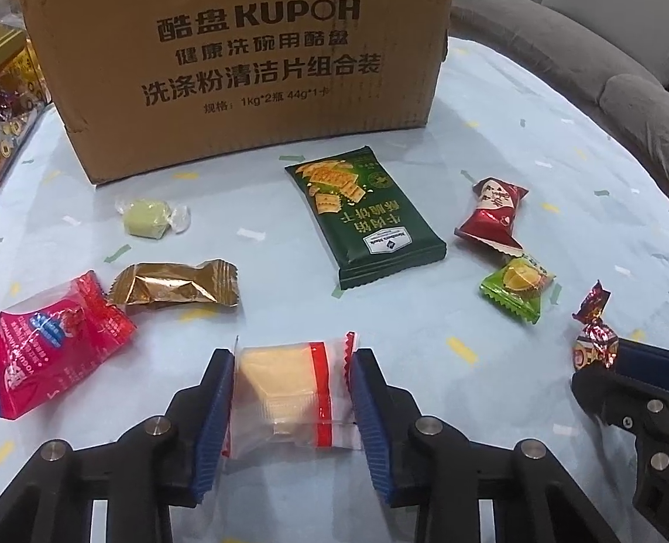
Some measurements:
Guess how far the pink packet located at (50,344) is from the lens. 9.8 centimetres
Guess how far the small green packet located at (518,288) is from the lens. 14.4 centimetres
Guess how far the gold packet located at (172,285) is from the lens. 13.2 centimetres
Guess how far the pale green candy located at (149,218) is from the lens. 16.0 centimetres
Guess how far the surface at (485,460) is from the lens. 7.1 centimetres
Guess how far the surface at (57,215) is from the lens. 17.0 centimetres
